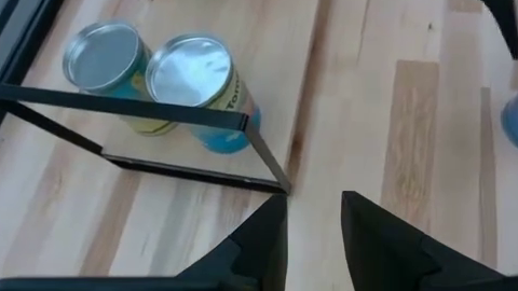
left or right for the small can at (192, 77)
left
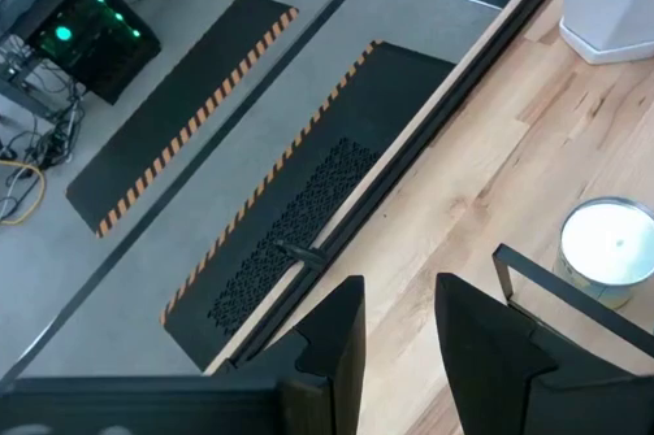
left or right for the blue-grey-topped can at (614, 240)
right
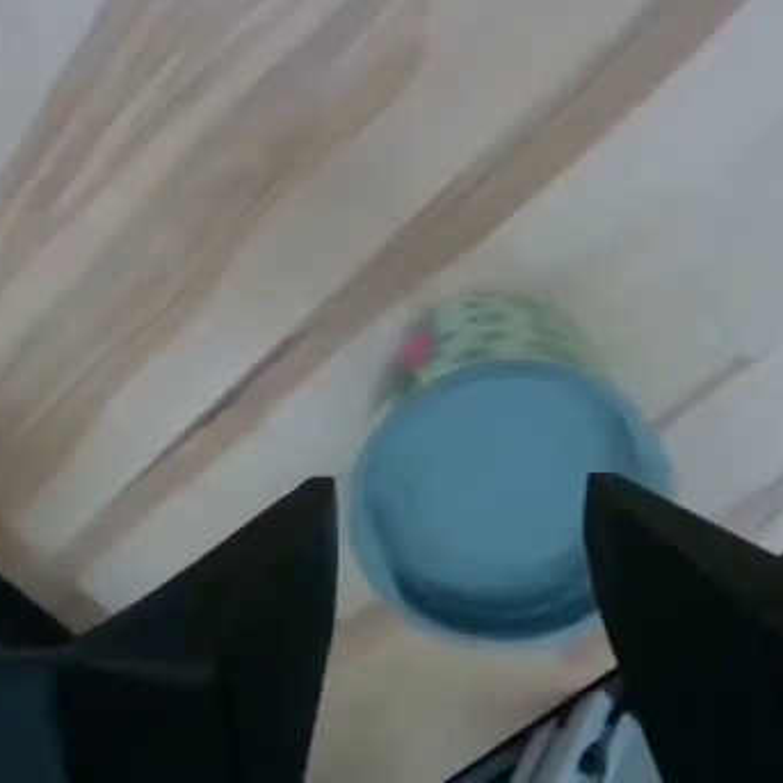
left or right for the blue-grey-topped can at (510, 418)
right
